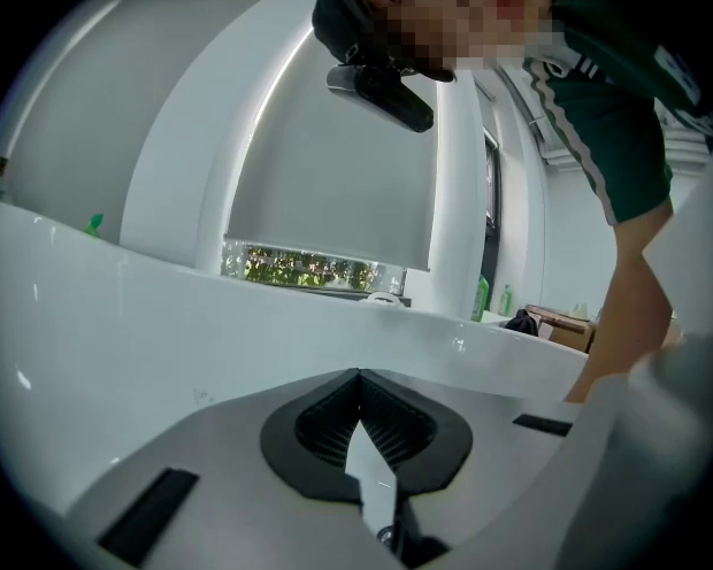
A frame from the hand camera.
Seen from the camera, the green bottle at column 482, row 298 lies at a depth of 70cm.
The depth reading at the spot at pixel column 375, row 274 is 90cm.
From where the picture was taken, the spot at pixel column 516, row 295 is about 97cm away.
